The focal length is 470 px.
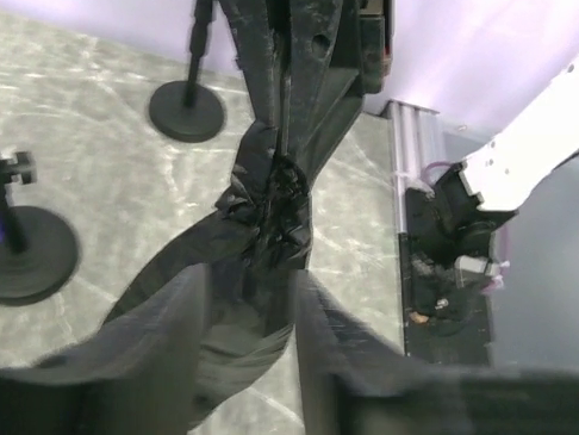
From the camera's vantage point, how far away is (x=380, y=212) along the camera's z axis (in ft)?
2.188

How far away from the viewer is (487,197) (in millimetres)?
508

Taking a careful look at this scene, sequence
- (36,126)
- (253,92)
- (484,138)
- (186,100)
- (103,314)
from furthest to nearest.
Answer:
(484,138) > (186,100) > (36,126) > (103,314) > (253,92)

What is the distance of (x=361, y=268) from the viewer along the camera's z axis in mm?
604

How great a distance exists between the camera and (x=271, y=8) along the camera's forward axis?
0.174 metres

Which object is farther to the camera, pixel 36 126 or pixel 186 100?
pixel 186 100

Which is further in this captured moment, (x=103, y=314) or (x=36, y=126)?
(x=36, y=126)

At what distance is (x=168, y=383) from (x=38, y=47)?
70.8 centimetres

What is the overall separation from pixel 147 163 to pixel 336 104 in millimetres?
429

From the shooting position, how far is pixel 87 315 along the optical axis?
1.545ft

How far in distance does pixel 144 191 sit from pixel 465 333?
0.438 m

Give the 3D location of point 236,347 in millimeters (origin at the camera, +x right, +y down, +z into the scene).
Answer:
(-28, 68, 242)

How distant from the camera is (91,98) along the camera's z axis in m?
0.629

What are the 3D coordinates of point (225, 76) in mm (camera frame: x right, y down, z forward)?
(-101, -221, 732)

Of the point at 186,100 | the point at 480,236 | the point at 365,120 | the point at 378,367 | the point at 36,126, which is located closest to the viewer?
the point at 378,367

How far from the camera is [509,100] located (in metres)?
0.800

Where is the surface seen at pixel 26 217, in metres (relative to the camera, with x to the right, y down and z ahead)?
(-0.286, 0.000, 0.492)

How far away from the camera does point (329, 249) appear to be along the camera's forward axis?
60.6 cm

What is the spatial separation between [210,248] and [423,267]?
45.6 centimetres

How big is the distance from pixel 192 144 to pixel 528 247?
1.693 feet

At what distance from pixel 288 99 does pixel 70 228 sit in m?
0.406

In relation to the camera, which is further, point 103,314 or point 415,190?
point 415,190

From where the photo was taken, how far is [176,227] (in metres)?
0.558
